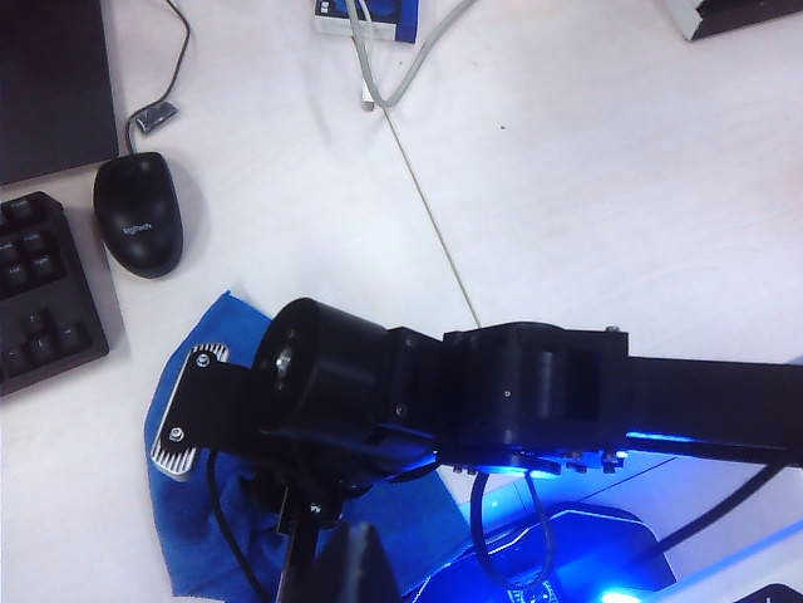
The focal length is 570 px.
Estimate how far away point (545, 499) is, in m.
0.435
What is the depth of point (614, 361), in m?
0.235
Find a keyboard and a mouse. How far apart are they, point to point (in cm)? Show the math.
Keyboard: pixel (52, 332), depth ≈ 42.1 cm
Mouse: pixel (138, 214), depth ≈ 44.6 cm
Difference across the image ≈ 10.4 cm
Depth difference = 44.6 − 42.1 = 2.5 cm
Straight-line distance = √(difference across the image² + depth difference²) = √(10.4² + 2.5²) = 10.7 cm
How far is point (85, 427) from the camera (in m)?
0.428
